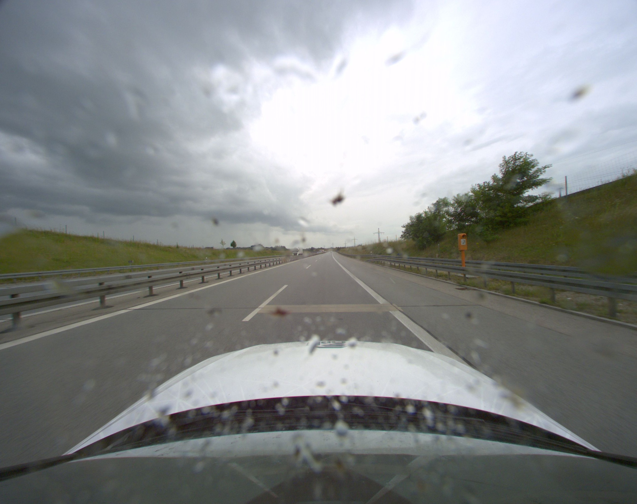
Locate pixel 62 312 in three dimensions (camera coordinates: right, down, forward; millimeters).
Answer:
(-7880, 1841, 7212)

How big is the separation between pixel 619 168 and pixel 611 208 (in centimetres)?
440

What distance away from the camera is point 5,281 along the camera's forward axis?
16204 millimetres

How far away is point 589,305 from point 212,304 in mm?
9666

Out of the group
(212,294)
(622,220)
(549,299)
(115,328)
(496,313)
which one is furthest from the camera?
(622,220)

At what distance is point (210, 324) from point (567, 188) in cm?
2253

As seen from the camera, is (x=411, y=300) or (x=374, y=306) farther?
(x=411, y=300)

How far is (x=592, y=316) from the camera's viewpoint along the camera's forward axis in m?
5.15

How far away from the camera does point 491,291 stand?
8306 mm

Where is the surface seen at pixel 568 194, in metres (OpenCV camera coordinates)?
(16.48, -3.72, 16.04)

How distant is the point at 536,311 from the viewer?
19.0 ft

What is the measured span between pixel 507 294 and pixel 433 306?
3.17 m

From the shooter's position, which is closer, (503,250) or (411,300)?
(411,300)

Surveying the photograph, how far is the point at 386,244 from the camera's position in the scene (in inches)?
1680

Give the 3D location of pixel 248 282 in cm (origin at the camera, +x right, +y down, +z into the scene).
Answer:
(-381, 163, 1225)

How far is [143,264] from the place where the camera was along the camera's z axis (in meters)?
29.4

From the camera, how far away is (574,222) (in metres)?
11.9

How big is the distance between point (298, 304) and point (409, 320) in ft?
10.3

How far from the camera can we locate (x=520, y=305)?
649cm

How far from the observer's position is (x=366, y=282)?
38.8ft

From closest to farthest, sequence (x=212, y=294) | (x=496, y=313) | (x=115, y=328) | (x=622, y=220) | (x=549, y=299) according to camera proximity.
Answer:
(x=115, y=328) → (x=496, y=313) → (x=549, y=299) → (x=212, y=294) → (x=622, y=220)

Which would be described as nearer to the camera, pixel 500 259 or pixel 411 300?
pixel 411 300

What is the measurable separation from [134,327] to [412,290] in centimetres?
861
